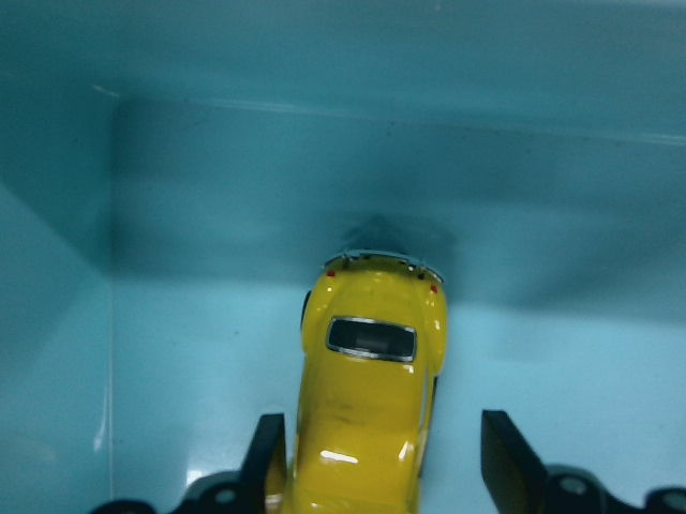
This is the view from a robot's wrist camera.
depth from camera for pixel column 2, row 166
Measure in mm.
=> 138 millimeters
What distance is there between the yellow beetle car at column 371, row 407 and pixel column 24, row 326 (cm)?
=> 10.8 centimeters
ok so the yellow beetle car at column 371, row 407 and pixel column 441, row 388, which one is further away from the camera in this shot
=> pixel column 441, row 388
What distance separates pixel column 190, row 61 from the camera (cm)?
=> 13.0 centimeters
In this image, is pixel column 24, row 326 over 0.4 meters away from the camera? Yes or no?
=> no
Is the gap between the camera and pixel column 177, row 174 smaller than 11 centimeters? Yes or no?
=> no
